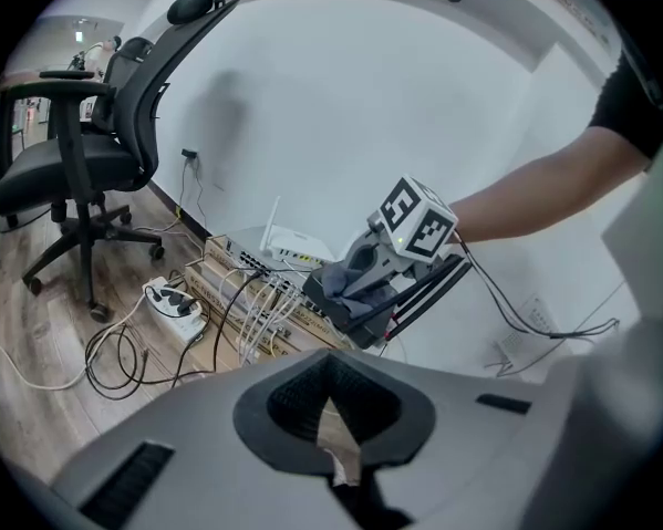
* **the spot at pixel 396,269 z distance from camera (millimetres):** 207
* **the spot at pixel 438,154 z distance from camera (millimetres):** 378
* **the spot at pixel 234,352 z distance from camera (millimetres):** 395
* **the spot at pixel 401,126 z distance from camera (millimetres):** 379
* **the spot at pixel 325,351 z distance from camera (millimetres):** 101
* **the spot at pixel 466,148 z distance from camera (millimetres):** 341
